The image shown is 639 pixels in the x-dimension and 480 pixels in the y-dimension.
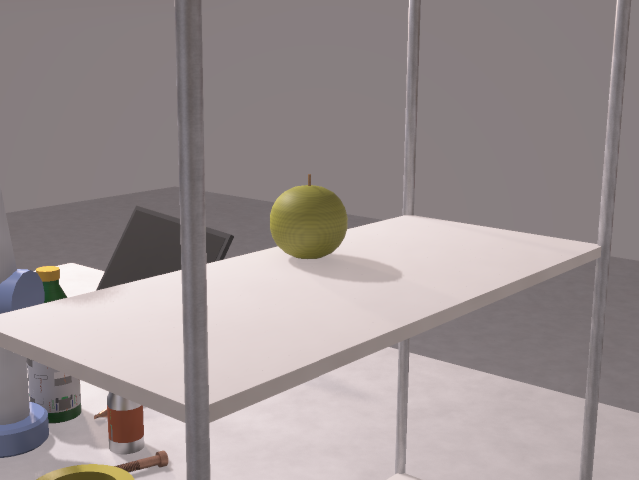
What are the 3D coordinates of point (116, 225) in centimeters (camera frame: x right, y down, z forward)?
(-132.7, -9.5, 587.0)

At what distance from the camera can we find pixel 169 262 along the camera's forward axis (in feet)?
5.135

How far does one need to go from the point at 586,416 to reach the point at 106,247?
4634mm

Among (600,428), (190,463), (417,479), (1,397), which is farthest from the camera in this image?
(600,428)

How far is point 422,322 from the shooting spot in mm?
614

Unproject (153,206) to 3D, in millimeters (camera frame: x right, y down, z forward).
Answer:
(-1210, -243, 6542)

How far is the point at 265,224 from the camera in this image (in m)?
5.946

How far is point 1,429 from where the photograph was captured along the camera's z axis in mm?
1088

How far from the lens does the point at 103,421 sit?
1.197 meters

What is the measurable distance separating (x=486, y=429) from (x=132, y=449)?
1.499ft

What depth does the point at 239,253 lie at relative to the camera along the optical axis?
513.8 centimetres

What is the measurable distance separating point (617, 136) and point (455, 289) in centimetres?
24.5

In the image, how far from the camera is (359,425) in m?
1.192

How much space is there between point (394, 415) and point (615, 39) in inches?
24.34

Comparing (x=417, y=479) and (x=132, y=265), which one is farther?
(x=132, y=265)

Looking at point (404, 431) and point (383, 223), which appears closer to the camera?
point (383, 223)

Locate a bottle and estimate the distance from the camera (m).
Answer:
(124, 425), 1.095 m

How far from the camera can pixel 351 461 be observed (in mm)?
1090
